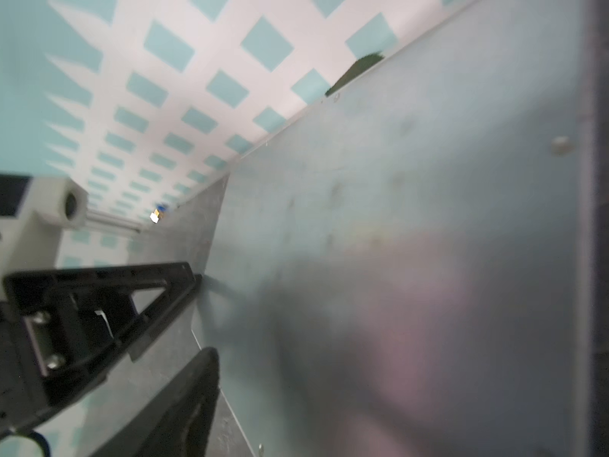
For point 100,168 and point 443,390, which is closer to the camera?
point 443,390

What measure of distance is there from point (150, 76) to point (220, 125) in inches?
2.84

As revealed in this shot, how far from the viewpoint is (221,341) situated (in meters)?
0.207

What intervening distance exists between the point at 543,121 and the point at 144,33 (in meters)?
0.257

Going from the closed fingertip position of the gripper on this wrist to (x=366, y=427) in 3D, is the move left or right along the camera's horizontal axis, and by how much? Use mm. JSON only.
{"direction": "right", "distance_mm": 22}

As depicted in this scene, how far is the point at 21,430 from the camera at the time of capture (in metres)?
0.124

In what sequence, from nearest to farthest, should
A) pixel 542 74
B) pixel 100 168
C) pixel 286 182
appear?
1. pixel 542 74
2. pixel 286 182
3. pixel 100 168

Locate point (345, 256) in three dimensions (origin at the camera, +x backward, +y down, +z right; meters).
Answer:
(-0.136, 0.014, 0.022)

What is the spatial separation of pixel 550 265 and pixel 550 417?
40mm

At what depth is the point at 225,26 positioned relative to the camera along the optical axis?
187 millimetres

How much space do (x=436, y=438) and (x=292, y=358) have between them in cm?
8.3

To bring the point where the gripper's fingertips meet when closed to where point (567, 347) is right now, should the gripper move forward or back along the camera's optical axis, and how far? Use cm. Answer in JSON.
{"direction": "back", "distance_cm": 2.6}

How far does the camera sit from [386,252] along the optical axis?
11.9 cm

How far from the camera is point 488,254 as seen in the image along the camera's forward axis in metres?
0.089

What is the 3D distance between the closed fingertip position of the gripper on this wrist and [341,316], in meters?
0.037

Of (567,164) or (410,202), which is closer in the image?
(567,164)

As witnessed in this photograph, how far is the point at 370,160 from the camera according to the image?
0.457ft

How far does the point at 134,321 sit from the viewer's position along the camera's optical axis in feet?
0.510

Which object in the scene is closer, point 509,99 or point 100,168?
point 509,99

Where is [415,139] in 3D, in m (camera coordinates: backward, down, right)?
(-0.122, -0.040, 0.054)

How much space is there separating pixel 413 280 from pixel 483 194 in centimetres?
4.1

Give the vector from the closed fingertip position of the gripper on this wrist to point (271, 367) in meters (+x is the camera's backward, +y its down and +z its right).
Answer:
(-0.061, 0.030, -0.024)

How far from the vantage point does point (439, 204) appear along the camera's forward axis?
10.6cm

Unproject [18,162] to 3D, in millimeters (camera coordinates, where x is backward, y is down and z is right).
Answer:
(-398, -93, -431)

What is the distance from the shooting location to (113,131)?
311 millimetres

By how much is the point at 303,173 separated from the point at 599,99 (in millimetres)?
141

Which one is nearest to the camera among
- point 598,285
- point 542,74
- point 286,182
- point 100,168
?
point 598,285
